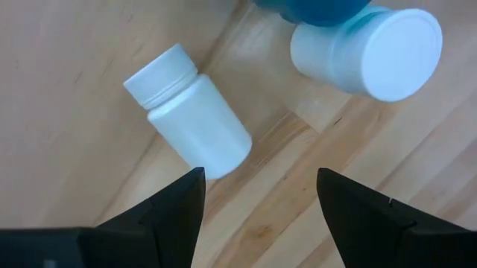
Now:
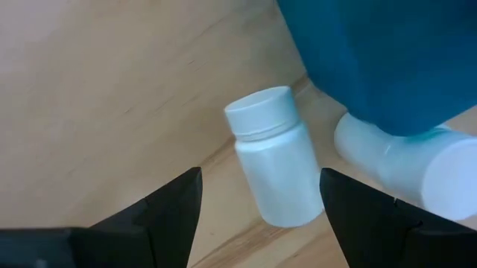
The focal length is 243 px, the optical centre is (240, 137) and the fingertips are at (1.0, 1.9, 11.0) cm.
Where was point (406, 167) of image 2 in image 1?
[349, 58]
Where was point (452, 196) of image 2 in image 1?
[395, 76]
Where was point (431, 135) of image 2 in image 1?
[368, 19]
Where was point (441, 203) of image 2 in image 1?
[386, 88]
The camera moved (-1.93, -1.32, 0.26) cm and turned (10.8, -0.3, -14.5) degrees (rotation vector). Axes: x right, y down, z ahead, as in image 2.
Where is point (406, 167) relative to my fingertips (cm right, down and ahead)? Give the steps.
In image 1: (349, 58)
Lens distortion: small
Corrected for the turn = (349, 58) rotated by (-10.8, 0.3, 14.5) degrees = (357, 134)
Parallax in x = 357 - 406 = -49 px
Pixels from centre = 357 - 240 = 117 px
Depth = (focal length × move right - pixels from centre × move ahead) / parallax = (243 × (-1.93) - 117 × 0.26) / (-49) = (-468.99 - 30.42) / (-49) = -499.41 / (-49) = 10.2 cm
Right of the camera = (x - centre x) × depth / focal length = (406 - 240) × 10.2 / 243 = 7.0 cm
Down from the camera = (y - centre y) × depth / focal length = (167 - 137) × 10.2 / 243 = 1.3 cm
From the fingertips = (right, down, depth) - fingertips = (7.0, 1.3, 10.2) - (1.0, 1.9, 11.0) = (6.0, -0.6, -0.8) cm
Would the fingertips close on that exact spot? no
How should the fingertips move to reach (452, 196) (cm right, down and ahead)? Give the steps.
In image 1: (395, 76)
Lens distortion: small
Corrected for the turn = (395, 76) rotated by (-10.8, 0.3, 14.5) degrees = (399, 162)
Parallax in x = 399 - 452 = -53 px
Pixels from centre = 399 - 240 = 159 px
Depth = (focal length × move right - pixels from centre × move ahead) / parallax = (243 × (-1.93) - 159 × 0.26) / (-53) = (-468.99 - 41.34) / (-53) = -510.33 / (-53) = 9.6 cm
Right of the camera = (x - centre x) × depth / focal length = (452 - 240) × 9.6 / 243 = 8.4 cm
Down from the camera = (y - centre y) × depth / focal length = (196 - 137) × 9.6 / 243 = 2.3 cm
From the fingertips = (right, down, depth) - fingertips = (8.4, 2.3, 9.6) - (1.0, 1.9, 11.0) = (7.4, 0.4, -1.4) cm
Would the fingertips close on that exact spot? no
